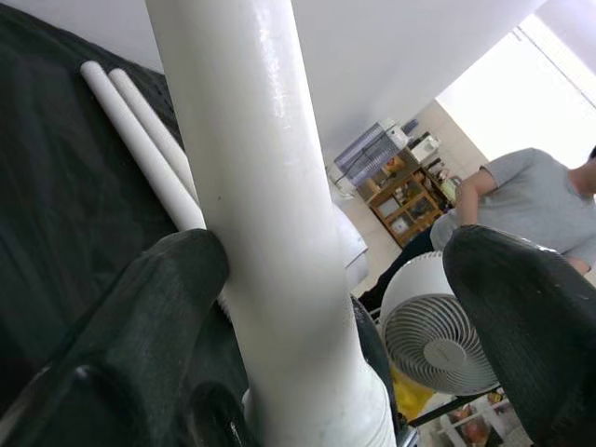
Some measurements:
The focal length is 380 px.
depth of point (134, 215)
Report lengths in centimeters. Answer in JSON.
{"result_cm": 42.6}
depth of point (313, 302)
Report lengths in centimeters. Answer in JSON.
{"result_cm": 9.5}
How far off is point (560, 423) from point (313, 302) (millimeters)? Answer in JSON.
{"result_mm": 53}
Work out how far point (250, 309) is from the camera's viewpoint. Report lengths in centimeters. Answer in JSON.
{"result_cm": 9.8}
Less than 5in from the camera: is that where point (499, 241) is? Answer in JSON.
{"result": true}
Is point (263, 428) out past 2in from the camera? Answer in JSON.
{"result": true}
